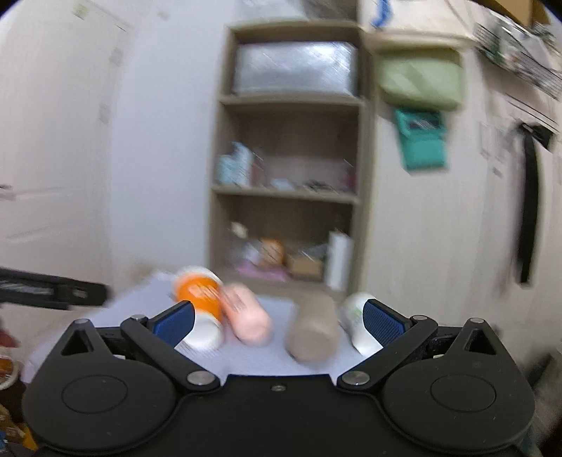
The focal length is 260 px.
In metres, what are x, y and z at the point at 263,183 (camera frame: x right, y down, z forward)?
(-0.056, -0.251, 1.074)

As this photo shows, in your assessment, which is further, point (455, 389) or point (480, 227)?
point (480, 227)

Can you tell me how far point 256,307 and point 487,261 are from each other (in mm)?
726

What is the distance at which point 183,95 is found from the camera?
1.148m

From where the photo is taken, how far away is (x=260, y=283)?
2.881 ft

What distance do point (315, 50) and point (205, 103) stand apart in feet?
2.219

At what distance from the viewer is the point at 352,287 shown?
781 mm

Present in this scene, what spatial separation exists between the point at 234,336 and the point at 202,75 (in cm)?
127.7

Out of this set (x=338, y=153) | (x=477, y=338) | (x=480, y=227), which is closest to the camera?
(x=477, y=338)

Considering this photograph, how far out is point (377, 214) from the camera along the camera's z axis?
2.238 feet

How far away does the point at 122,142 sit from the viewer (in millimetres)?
1262

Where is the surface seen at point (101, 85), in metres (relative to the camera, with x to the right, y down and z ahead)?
(-0.997, -0.899, 1.033)

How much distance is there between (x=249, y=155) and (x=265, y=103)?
7.37 inches

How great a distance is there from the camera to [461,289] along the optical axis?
2.159 feet

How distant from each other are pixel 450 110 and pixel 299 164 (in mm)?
637

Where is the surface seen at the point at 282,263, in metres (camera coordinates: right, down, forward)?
(0.022, 0.075, 1.023)

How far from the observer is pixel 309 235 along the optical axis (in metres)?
1.080

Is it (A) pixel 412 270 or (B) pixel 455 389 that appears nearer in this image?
(B) pixel 455 389

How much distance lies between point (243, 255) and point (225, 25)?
122.4cm

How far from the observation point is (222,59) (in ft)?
2.424

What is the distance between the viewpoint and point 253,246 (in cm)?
104.3

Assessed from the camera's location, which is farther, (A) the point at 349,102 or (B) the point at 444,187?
(A) the point at 349,102

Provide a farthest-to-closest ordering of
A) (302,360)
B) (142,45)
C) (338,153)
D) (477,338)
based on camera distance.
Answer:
(142,45), (338,153), (302,360), (477,338)
